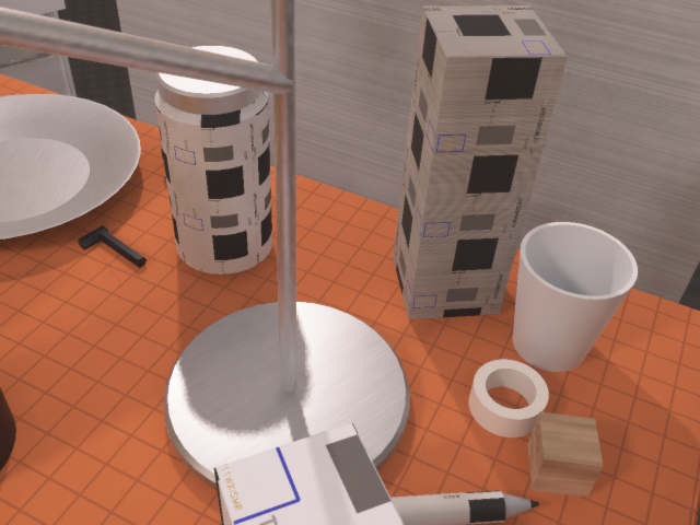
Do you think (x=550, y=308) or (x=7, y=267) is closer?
(x=550, y=308)

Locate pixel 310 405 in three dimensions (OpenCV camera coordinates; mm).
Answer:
(-24, 87, 449)

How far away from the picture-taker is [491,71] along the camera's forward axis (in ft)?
1.30

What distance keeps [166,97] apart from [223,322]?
151 mm

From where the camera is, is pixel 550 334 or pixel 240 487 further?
pixel 550 334

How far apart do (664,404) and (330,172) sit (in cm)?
68.2

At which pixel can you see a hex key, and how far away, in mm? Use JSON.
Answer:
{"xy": [113, 244], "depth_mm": 559}

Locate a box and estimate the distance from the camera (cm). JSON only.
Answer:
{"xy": [471, 154], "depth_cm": 43.3}

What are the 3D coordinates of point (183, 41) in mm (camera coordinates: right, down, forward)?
(-241, -320, 1058)

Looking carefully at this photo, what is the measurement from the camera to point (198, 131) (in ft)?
1.51

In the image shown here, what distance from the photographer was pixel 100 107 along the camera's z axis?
0.68m

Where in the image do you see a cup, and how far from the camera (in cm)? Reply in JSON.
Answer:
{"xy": [561, 315], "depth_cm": 45.1}

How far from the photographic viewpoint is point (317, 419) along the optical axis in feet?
1.45

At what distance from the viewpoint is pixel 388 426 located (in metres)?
0.44

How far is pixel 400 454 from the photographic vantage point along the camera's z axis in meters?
0.44

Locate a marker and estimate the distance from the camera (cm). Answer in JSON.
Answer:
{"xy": [461, 508], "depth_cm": 40.0}

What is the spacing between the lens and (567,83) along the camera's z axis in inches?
32.91

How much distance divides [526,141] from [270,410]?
0.22 m

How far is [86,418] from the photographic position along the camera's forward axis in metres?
0.45

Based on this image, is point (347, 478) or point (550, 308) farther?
point (550, 308)

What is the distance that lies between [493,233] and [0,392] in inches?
12.37
